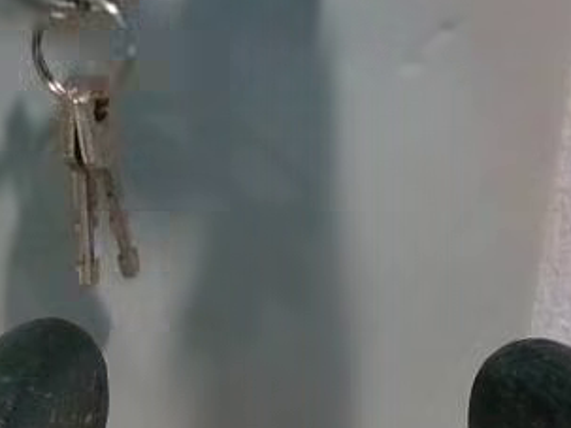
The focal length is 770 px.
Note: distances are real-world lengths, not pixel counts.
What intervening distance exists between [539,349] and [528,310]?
11.5 centimetres

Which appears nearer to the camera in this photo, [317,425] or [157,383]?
[157,383]

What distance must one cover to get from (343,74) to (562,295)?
0.093 meters

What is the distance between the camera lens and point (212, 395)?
170mm

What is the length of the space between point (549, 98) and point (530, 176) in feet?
0.060

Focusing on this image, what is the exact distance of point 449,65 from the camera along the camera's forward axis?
170mm

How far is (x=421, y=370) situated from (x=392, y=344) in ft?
0.044

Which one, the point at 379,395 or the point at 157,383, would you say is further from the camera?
the point at 379,395

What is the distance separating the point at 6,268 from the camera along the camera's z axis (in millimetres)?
143

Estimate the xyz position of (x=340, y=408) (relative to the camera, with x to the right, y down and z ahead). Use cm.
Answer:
(1.4, 4.8, 18.8)

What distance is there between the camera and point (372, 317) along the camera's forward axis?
182 mm

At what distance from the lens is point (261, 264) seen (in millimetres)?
165

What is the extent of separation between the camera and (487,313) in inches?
7.79

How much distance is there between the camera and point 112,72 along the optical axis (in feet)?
0.463

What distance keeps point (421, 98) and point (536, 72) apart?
30mm

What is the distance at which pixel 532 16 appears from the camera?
0.175 m

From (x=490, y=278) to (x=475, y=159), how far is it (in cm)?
3.3

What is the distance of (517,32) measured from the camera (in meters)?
0.175

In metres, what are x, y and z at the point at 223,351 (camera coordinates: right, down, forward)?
(-0.014, 0.031, 0.168)

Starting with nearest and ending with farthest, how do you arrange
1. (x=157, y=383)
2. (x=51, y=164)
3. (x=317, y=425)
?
(x=51, y=164), (x=157, y=383), (x=317, y=425)

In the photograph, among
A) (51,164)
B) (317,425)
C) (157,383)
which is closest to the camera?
(51,164)

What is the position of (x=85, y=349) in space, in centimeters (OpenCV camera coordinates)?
(-2.6, 1.7, 9.6)

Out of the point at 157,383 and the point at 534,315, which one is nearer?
the point at 157,383
